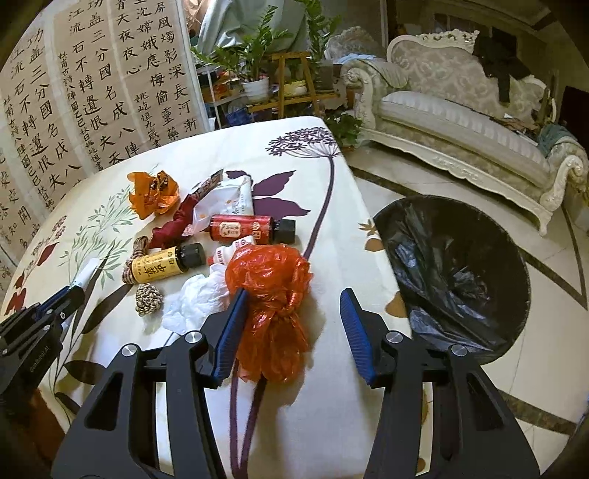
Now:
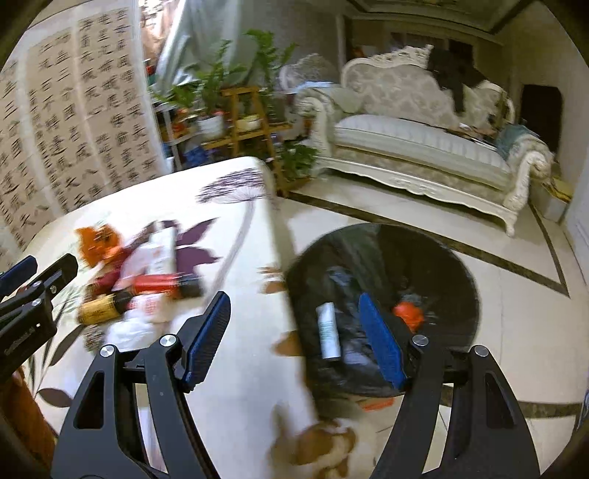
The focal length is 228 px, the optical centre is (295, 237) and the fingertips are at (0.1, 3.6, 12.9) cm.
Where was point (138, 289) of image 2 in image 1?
[215, 235]
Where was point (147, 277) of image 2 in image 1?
[230, 218]
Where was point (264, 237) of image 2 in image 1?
[354, 193]
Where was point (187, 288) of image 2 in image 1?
[280, 234]
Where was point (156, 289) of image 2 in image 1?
[242, 232]
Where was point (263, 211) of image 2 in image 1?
[345, 168]
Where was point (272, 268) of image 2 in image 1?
[368, 225]
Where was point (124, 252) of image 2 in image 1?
[188, 200]
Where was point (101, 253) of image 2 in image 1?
[157, 202]
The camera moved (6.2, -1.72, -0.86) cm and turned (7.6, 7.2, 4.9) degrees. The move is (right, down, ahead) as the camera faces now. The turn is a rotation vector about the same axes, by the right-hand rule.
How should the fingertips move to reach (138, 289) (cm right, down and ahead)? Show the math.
Same point in image 1: (215, 235)
Lens distortion: too large to triangulate
Depth ≈ 17.0 cm
Right of the camera ≈ -14.5 cm
Down from the camera ≈ 4.8 cm
Offset = (right, down, depth) - fingertips = (-14.5, 4.8, 17.0) - (0.1, 3.6, 12.9) = (-14.6, 1.2, 4.1) cm
Between the fingers? no
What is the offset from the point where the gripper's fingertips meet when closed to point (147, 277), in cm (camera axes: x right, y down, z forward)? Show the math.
Same point in image 1: (230, 218)
Lens distortion: too large to triangulate
Depth ≈ 17.9 cm
Right of the camera ≈ -13.9 cm
Down from the camera ≈ 3.7 cm
Offset = (right, down, depth) - fingertips = (-13.9, 3.7, 17.9) - (0.1, 3.6, 12.9) = (-14.0, 0.1, 5.0) cm
Between the fingers? no
